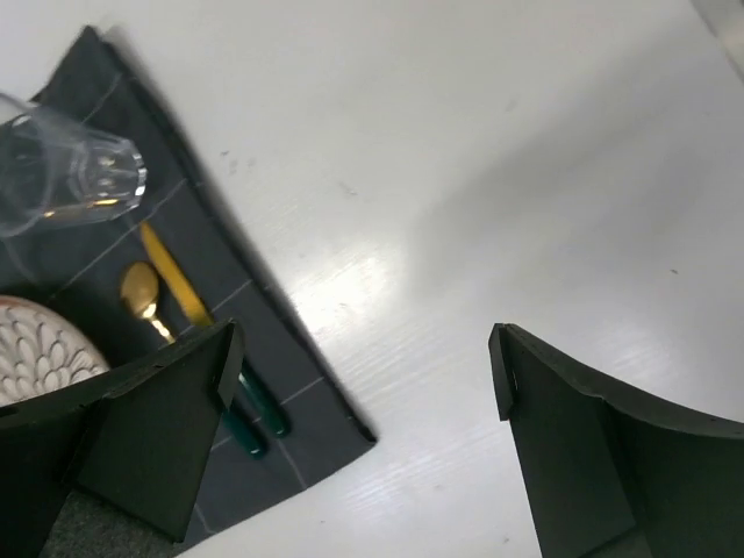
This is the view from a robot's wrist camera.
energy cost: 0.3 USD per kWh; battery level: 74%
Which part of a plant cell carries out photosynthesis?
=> The chloroplast
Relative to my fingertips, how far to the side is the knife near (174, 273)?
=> Left: 15.2 cm.
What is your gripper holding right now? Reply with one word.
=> Nothing
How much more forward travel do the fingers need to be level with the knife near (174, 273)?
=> 14.0 cm.
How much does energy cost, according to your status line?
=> 0.3 USD per kWh
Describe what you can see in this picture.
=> A dark placemat on a white surface holds a clear glass, part of a patterned dish, and gold cutlery with green handles, with two dark gripper fingers in the foreground.
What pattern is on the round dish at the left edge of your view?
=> It has a raised, petal-like pattern in a pale colour.
